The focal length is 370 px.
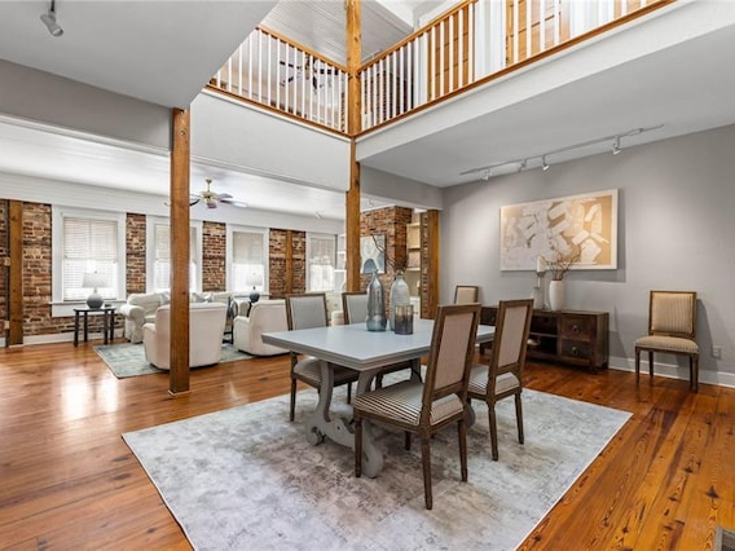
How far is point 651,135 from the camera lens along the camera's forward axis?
4.13 meters

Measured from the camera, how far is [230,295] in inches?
286

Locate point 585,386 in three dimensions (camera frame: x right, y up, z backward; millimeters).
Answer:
(2225, -1134, -3879)

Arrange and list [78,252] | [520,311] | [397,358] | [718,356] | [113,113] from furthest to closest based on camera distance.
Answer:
1. [78,252]
2. [718,356]
3. [113,113]
4. [520,311]
5. [397,358]

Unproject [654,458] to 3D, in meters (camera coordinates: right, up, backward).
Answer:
(1.77, -1.13, -2.36)

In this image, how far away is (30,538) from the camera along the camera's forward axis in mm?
1534

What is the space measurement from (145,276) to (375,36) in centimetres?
590

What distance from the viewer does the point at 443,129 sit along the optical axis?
388 centimetres

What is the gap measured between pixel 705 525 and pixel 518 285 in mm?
3854

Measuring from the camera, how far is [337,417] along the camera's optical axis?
238cm

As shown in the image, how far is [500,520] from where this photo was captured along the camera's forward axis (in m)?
1.74

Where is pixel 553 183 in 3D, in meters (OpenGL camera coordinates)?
(2.49, 1.25, -5.10)

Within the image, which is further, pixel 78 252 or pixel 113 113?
pixel 78 252

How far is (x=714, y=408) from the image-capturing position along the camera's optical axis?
3247 mm

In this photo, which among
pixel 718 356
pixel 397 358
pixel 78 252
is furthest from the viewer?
pixel 78 252

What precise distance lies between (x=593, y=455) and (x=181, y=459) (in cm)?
255

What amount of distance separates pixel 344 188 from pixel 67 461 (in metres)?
3.81

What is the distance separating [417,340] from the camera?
2.42 metres

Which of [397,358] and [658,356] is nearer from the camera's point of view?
[397,358]

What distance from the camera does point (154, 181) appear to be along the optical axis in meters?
5.91

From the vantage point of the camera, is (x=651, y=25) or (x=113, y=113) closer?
(x=651, y=25)

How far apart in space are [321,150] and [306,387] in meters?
2.81

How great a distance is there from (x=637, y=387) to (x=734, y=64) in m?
2.85
